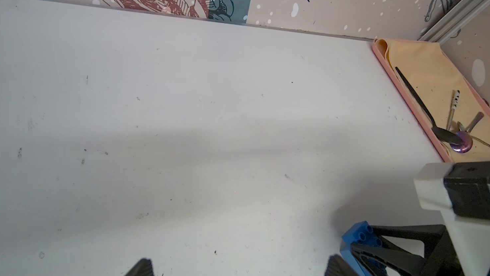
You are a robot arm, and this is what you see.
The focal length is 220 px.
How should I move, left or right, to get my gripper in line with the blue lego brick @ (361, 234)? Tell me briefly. Hmm, right.
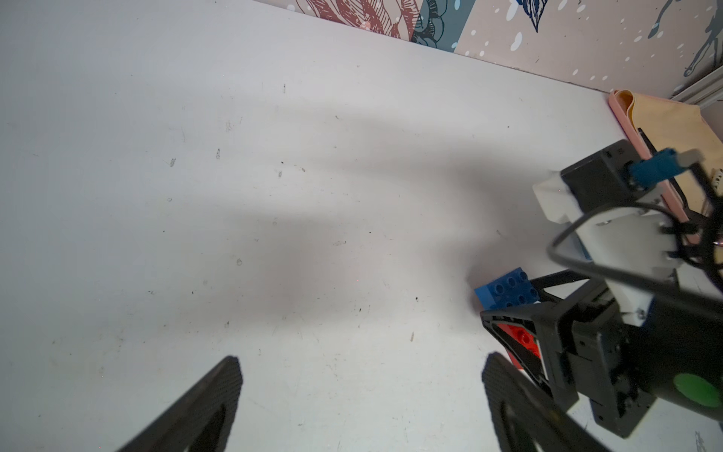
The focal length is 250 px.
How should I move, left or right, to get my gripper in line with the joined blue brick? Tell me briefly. Hmm, right.
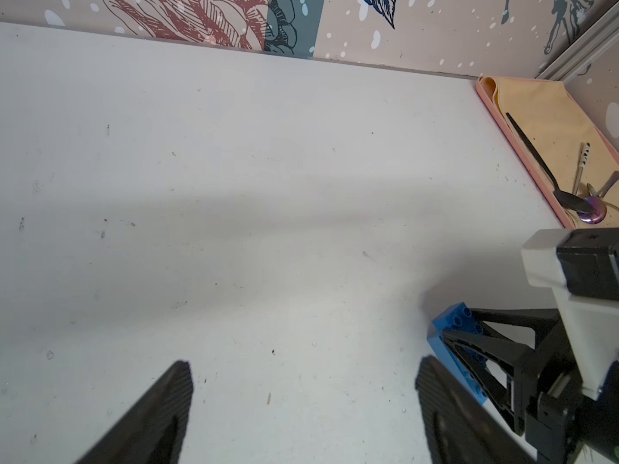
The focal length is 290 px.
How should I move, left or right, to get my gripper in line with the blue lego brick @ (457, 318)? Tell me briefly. Hmm, right.
